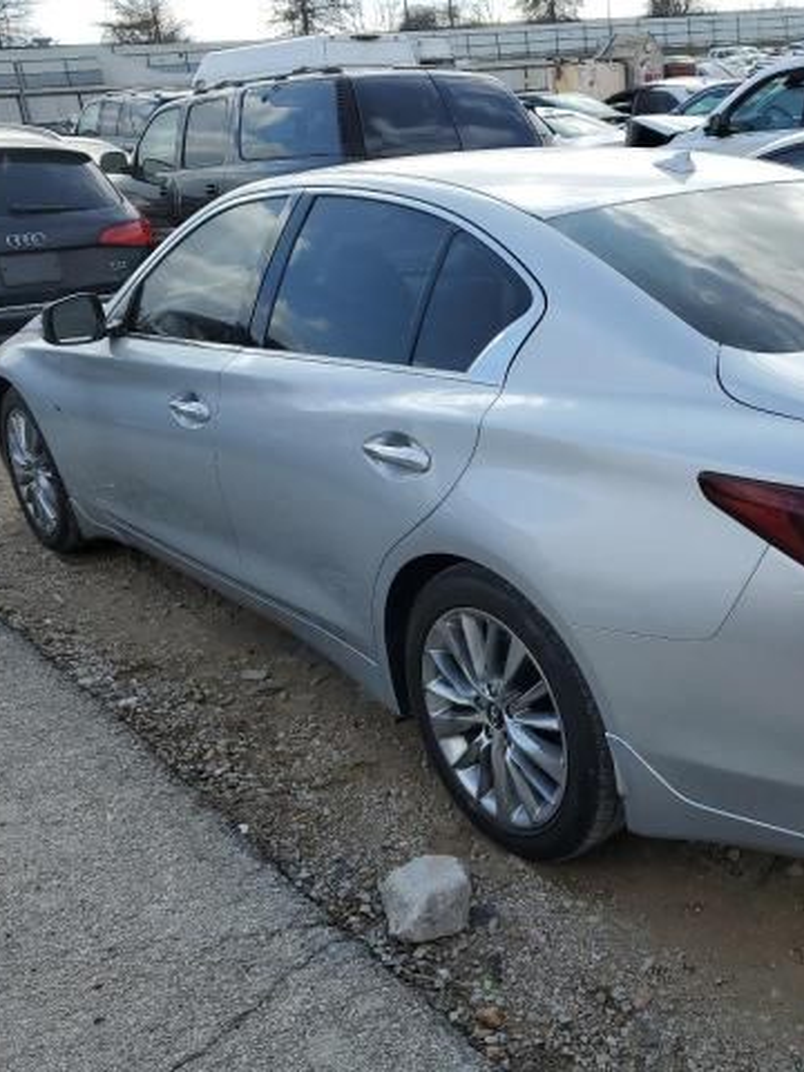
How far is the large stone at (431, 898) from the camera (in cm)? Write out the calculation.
Opposite edges: (379, 892), (472, 892)
Physical size ≈ 20.6 cm
Size in pixels = 472 − 379 = 93 px
Focal length ≈ 1220 px
Distance from the camera = focal length × physical size ÷ size in pixels = 1220 × 20.6 ÷ 93 = 270.2 cm
